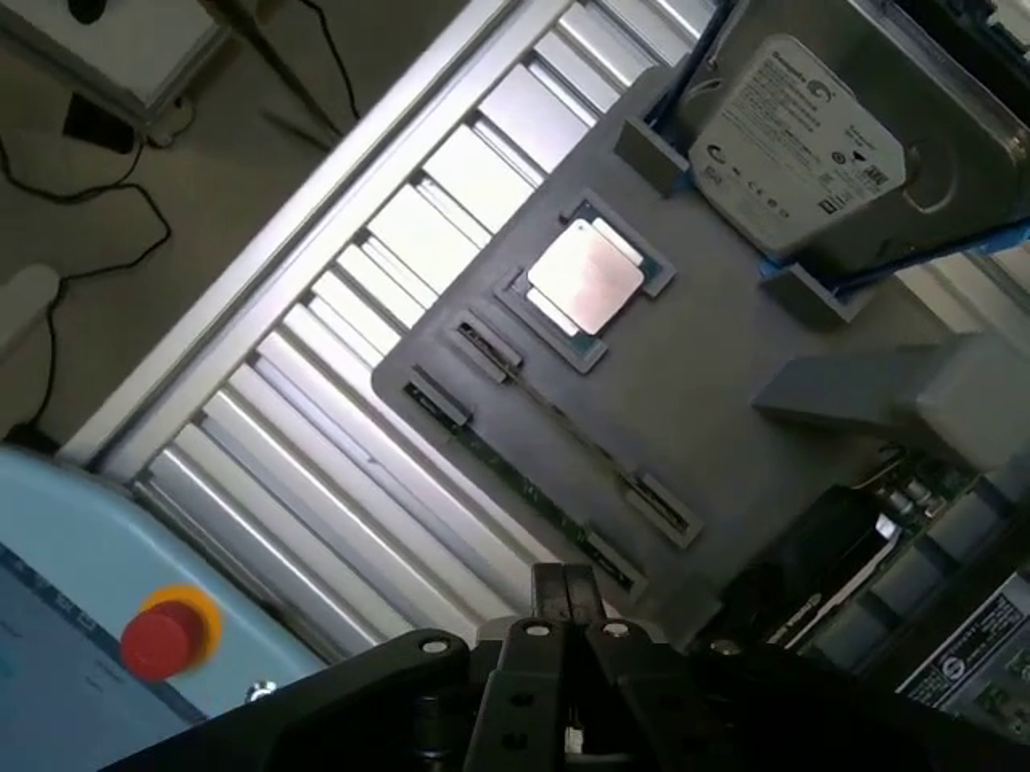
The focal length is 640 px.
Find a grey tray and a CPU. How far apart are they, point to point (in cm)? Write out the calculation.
Grey tray: pixel (708, 322), depth ≈ 29.9 cm
CPU: pixel (588, 274), depth ≈ 28.5 cm
Offset across the image ≈ 6.2 cm
Depth offset = 29.9 − 28.5 = 1.4 cm
Distance = √(offset across the image² + depth offset²) = √(6.2² + 1.4²) = 6.4 cm
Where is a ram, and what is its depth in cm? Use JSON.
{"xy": [527, 486], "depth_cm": 30.1}
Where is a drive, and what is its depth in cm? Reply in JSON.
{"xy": [797, 137], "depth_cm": 20.9}
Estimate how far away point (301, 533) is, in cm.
31.1
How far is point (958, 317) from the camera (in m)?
0.303
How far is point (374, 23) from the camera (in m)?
1.118
